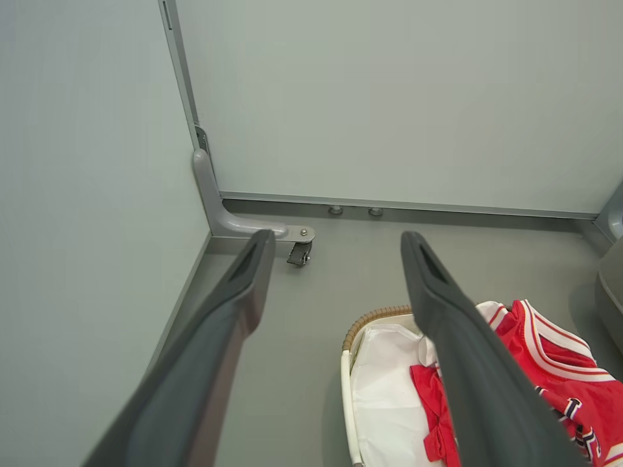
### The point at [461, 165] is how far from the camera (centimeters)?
65.8 cm

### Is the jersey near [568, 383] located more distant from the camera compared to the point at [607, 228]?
no

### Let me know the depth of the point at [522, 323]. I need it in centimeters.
40.9 cm

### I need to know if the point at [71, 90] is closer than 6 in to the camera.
no

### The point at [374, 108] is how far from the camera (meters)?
0.587 m

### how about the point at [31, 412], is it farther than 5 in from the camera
yes

